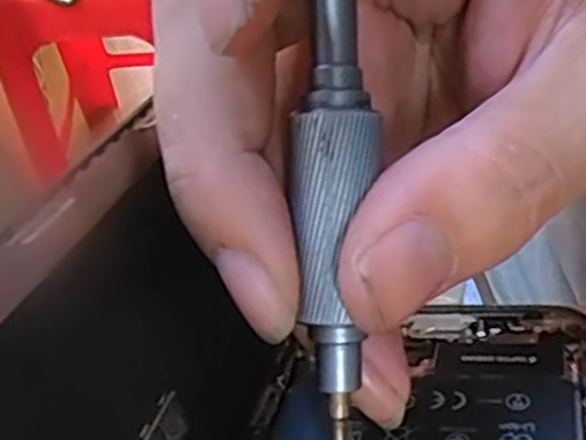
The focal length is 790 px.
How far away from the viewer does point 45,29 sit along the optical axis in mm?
938

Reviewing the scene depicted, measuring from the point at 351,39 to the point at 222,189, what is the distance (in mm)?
33

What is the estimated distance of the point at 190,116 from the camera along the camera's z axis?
0.121 m

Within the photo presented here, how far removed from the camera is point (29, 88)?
3.358 feet

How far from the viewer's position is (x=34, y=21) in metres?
0.928

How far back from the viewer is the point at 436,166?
122mm

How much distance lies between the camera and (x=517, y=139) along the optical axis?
0.409 feet

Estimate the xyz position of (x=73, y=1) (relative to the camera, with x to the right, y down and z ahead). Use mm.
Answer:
(-253, -252, 922)

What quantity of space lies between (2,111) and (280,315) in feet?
5.630

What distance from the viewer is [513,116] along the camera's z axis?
13.0 cm

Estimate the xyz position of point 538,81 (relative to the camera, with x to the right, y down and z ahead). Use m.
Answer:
(0.043, -0.024, 0.139)

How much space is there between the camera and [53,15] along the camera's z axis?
925 mm

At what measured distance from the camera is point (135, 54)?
1.332 m

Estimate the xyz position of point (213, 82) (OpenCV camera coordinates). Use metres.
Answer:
(-0.012, -0.021, 0.121)
